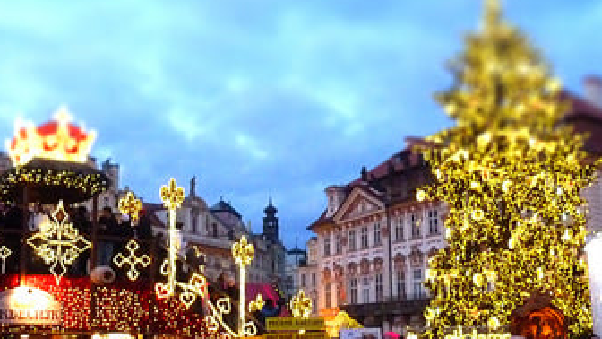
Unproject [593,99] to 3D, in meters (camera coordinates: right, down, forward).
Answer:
(2.30, -0.54, 6.29)

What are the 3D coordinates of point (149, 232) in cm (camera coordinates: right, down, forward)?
(-397, 164, 1972)

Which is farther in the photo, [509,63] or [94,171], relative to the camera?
[94,171]

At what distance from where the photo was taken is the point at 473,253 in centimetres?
1400

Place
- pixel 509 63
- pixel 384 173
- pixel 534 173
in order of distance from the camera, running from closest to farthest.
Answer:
pixel 509 63, pixel 534 173, pixel 384 173

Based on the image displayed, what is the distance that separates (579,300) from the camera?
48.3 feet

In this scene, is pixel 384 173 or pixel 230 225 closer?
pixel 384 173

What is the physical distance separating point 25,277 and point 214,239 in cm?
4538

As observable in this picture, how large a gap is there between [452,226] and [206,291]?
711 cm

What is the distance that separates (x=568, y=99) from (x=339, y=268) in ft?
164

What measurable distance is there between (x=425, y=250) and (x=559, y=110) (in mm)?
42866

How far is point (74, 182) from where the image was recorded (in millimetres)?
17826

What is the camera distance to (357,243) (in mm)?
54476

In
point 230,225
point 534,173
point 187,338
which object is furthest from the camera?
point 230,225

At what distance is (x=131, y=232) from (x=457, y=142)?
44.1 feet

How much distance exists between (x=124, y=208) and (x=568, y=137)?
45.7 ft

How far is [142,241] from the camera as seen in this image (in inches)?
762

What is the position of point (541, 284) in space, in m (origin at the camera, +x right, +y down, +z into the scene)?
(4.27, 2.06, 13.97)

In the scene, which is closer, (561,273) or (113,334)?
(561,273)

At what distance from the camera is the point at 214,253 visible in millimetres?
62024

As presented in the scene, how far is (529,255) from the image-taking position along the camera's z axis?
1370cm

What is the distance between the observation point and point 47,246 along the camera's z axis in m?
17.9

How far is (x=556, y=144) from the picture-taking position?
296 inches
